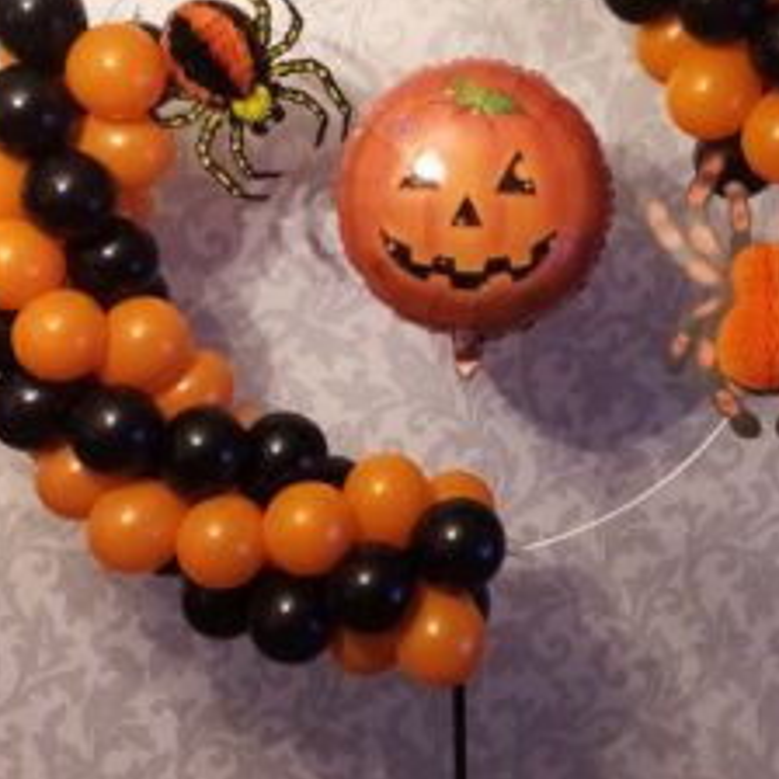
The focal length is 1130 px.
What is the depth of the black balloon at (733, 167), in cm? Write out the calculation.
Opposite edges: (692, 181), (765, 181)
Physical size ≈ 9.7 cm
Apparent size = 765 − 692 = 73 px
Distance = focal length × physical size / apparent size = 1130 × 9.7 / 73 = 150.2 cm
